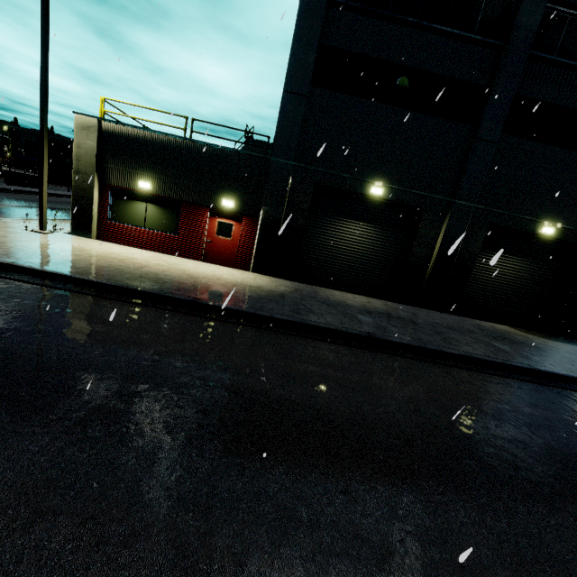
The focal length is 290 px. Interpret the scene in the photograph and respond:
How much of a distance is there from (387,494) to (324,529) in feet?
3.38

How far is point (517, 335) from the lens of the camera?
40.1 feet

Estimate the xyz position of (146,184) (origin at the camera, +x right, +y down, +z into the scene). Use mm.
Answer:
(-6006, -4405, 12203)

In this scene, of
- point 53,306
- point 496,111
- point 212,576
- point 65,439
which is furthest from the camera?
point 496,111

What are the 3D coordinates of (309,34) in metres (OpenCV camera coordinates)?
(0.80, -9.61, 10.92)

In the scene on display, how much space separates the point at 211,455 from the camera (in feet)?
11.7

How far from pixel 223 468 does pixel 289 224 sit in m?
10.6

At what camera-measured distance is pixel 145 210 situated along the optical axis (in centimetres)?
1271

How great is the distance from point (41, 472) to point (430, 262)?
14037mm

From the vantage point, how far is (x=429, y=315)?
1232 centimetres

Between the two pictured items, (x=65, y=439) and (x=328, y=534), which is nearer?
(x=328, y=534)

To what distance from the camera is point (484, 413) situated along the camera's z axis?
597 centimetres

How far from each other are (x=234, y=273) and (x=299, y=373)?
23.4 feet

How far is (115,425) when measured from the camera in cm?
369

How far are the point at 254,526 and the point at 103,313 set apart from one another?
5.74 metres

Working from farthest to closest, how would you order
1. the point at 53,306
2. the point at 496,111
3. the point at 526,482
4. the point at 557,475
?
the point at 496,111
the point at 53,306
the point at 557,475
the point at 526,482

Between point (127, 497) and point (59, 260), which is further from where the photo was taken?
point (59, 260)

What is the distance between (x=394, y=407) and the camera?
5.45 meters

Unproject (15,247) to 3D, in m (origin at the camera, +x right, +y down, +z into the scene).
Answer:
(-8.67, -1.30, 9.17)

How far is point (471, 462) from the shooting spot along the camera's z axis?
444cm

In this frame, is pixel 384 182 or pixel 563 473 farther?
pixel 384 182

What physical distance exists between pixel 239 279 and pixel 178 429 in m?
7.78

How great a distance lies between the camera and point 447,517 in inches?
135
